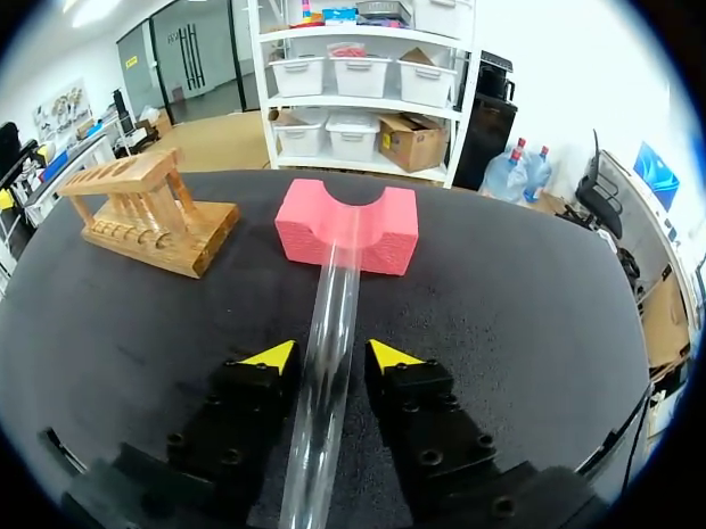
Prompt: Camera distance of the pink foam block located at [346, 224]?
(A) 6.2 cm
(B) 15.0 cm
(C) 9.6 cm
(D) 23.2 cm
Response: (B) 15.0 cm

Prompt: Check which of pixel [512, 259] and pixel [159, 148] is farther from the camera.
(A) pixel [159, 148]
(B) pixel [512, 259]
Response: (A) pixel [159, 148]

Prompt: Of the two, pixel [527, 226] and pixel [185, 116], which one is farther back?
(A) pixel [527, 226]
(B) pixel [185, 116]
Response: (B) pixel [185, 116]

Prompt: distance from pixel [185, 116] to the pink foam block located at [346, 224]?
(A) 275.5 cm
(B) 433.4 cm
Response: (B) 433.4 cm

Prompt: nearer the camera? pixel [174, 213] or pixel [370, 87]
(A) pixel [174, 213]
(B) pixel [370, 87]
Response: (A) pixel [174, 213]

